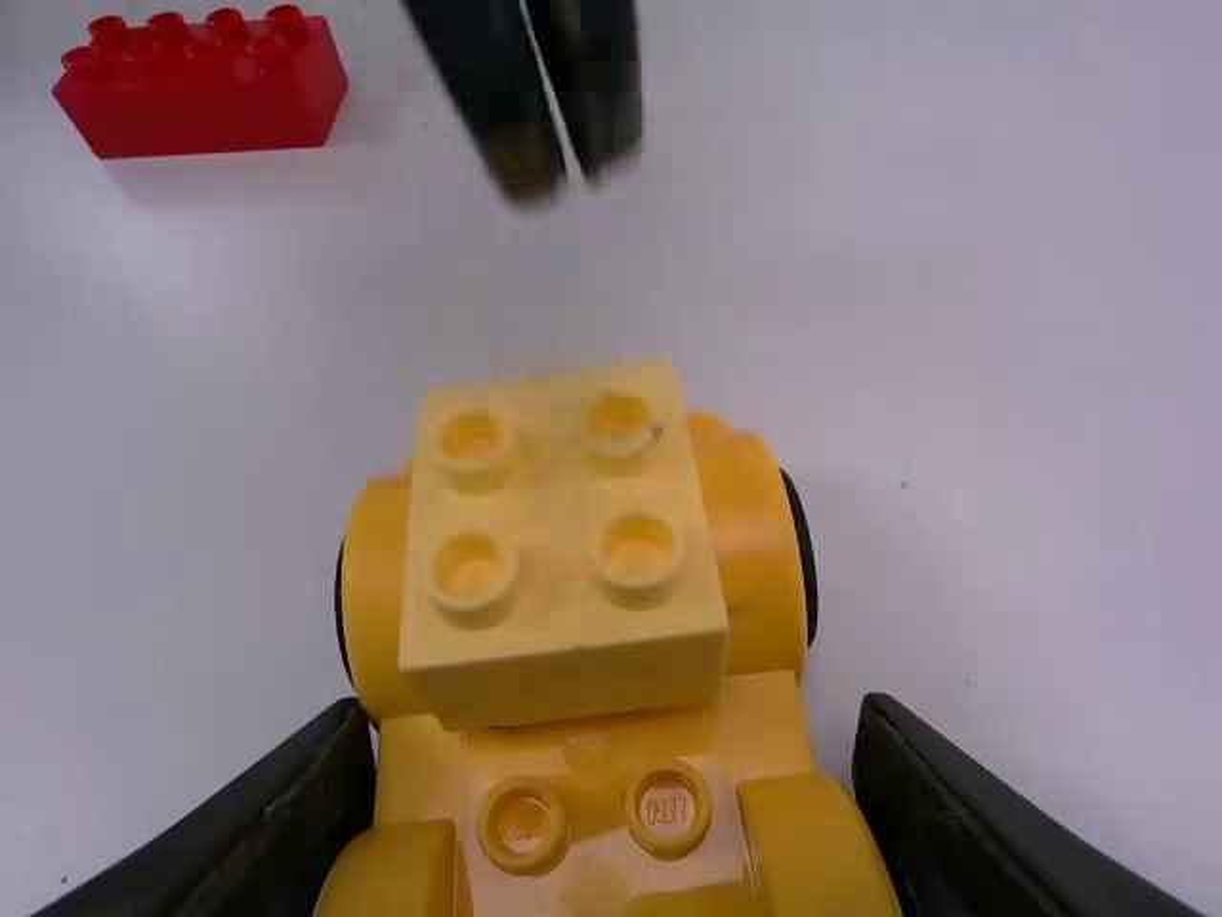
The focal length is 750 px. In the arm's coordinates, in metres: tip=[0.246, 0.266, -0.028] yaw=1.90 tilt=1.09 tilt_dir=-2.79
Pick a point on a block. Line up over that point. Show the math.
Block: pixel (562, 587)
Where the gripper would land: (618, 742)
Gap right in the image ≈ -0.004 m
Gap up in the image ≈ 0.007 m
Image right, in the arm's axes = (cos(yaw), sin(yaw)) = (cos(1.90), sin(1.90)) = (-0.323, 0.946)
Image up, in the arm's axes = (-sin(yaw), cos(yaw)) = (-0.946, -0.323)
Move = gap right × image right + gap up × image up = -0.004 × (-0.323, 0.946) + 0.007 × (-0.946, -0.323) = (-0.005, -0.006) m
New position = tip + move = (0.246, 0.266) + (-0.005, -0.006) = (0.241, 0.260) m
Distance to move = √((-0.005)² + (-0.006)²) = 0.008 m
Lined up to begin with (within 0.02 m)? 0.008 < 0.02, so yes
